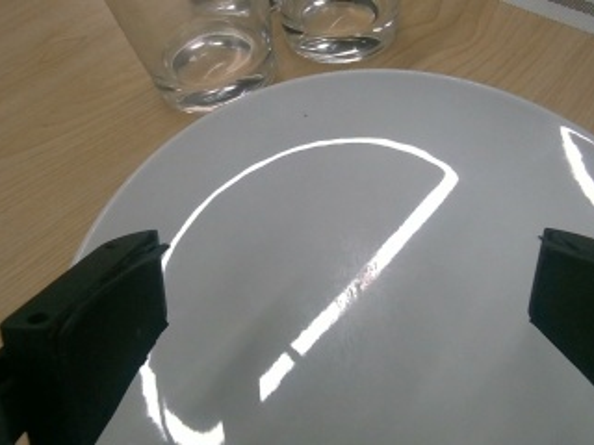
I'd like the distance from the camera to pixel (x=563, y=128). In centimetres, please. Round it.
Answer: 15
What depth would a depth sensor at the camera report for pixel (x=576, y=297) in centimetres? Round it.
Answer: 8
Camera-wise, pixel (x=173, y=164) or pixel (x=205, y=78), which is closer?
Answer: pixel (x=173, y=164)
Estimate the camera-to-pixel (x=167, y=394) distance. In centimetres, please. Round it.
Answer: 12
